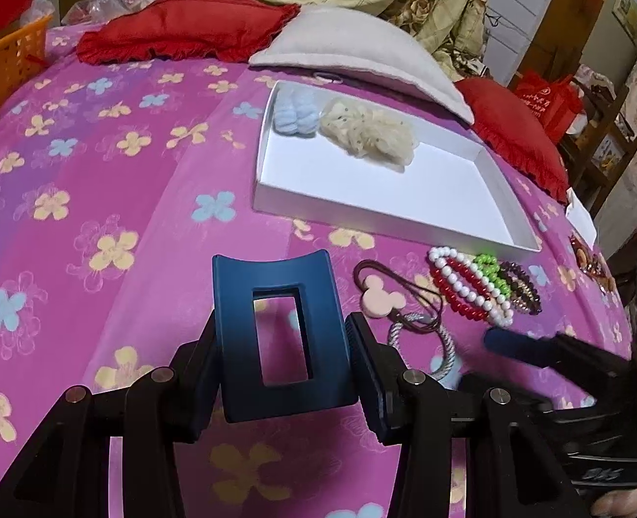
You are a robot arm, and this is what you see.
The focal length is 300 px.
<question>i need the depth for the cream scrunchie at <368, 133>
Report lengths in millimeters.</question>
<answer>303 millimeters</answer>
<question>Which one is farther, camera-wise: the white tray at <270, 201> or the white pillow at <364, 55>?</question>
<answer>The white pillow</answer>
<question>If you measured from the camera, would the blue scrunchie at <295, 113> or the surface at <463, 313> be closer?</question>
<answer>The surface at <463, 313></answer>
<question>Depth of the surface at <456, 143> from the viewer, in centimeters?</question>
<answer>41.0 centimeters</answer>
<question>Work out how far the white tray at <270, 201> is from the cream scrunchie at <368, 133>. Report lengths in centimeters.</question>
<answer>14.7 centimeters</answer>
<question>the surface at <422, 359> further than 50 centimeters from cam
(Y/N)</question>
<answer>N</answer>
